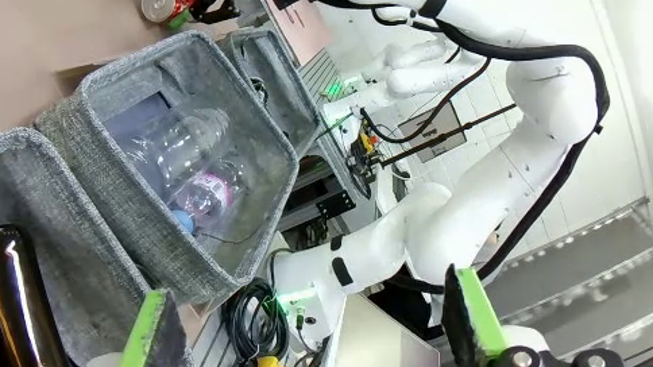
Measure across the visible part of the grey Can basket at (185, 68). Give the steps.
Physical span ~ 22.7 cm
Opposite edges: (112, 63), (258, 267)
Span in pixels = sqrt((258 - 112)**2 + (267 - 63)**2) = 251 px
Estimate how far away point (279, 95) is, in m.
0.969
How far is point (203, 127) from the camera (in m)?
0.642
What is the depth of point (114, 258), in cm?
32.2
